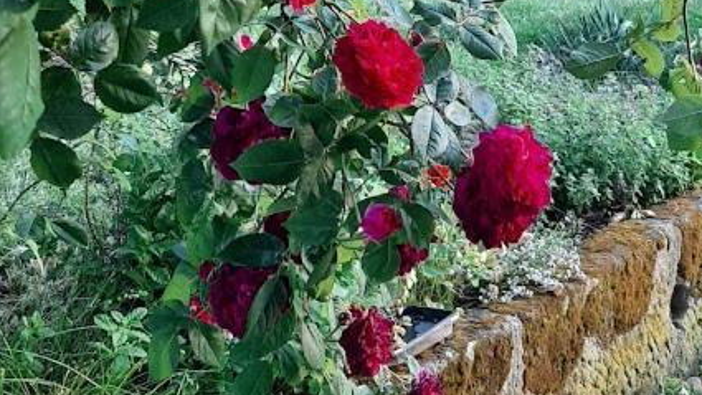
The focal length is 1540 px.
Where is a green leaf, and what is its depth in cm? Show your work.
Location: (14, 88)
Endpoints: (9, 156), (18, 20)
Size in pixels = sqrt((18 - 9)^2 + (156 - 20)^2) = 136 px
Physical size: about 6.5 cm
Distance from the camera = focal length * physical size / size in pixels = 1540 * 6.5 / 136 = 73.6 cm
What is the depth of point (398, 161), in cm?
125.2
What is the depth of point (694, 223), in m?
2.65
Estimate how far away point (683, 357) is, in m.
2.65
